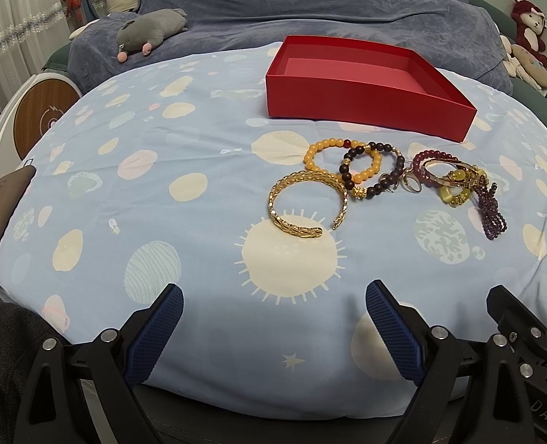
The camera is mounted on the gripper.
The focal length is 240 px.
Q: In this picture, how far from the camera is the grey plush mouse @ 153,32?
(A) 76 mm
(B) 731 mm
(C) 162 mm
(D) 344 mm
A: B
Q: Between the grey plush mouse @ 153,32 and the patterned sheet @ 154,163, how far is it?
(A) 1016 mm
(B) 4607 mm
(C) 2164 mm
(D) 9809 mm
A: A
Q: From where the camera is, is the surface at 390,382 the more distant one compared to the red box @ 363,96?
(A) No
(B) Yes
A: A
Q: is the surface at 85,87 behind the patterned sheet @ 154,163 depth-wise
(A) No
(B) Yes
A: B
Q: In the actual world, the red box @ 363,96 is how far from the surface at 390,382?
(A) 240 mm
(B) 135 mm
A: A
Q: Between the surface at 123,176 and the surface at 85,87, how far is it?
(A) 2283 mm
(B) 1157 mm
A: B
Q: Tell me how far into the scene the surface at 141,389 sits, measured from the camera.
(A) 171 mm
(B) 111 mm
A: B
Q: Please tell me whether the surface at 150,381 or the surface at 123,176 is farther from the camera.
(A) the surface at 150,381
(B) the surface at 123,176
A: B
